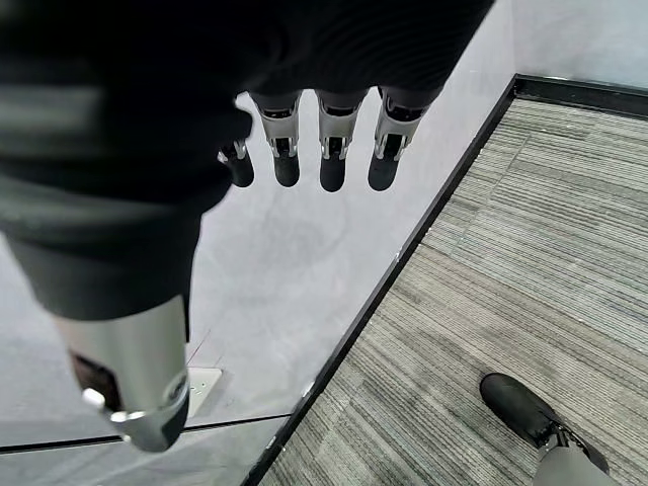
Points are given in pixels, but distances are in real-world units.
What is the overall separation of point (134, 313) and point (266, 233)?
357 millimetres

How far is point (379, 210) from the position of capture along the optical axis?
21.97 inches

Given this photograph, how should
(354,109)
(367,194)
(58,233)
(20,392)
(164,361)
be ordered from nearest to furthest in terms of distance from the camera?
(58,233), (164,361), (354,109), (20,392), (367,194)

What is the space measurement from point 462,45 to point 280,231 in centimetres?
36.3

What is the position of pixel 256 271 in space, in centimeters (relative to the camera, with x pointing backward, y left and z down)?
(-44.1, 7.0, 1.8)

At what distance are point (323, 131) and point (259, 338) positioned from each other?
1.380 feet

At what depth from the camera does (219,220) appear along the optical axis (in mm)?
366

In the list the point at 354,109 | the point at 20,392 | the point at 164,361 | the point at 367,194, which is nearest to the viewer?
the point at 164,361

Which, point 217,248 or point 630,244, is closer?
point 217,248

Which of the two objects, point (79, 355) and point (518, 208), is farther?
point (518, 208)

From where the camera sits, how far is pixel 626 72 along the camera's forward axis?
53.4 centimetres

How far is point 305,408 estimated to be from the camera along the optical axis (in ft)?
2.416

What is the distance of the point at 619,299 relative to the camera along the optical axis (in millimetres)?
527

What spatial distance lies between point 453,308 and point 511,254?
15.5 cm

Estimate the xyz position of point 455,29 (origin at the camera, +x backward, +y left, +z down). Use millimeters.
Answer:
(-73, -34, -52)

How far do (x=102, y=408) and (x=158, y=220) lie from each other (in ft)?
0.163

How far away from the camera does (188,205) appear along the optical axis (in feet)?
0.212

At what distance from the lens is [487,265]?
660 mm

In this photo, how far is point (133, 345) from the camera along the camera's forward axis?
69 millimetres

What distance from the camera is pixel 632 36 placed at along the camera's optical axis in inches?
18.89

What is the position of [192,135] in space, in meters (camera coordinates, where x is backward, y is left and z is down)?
(-0.058, 0.021, -0.022)

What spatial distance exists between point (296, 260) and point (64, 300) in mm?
420

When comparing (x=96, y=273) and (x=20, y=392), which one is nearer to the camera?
(x=96, y=273)
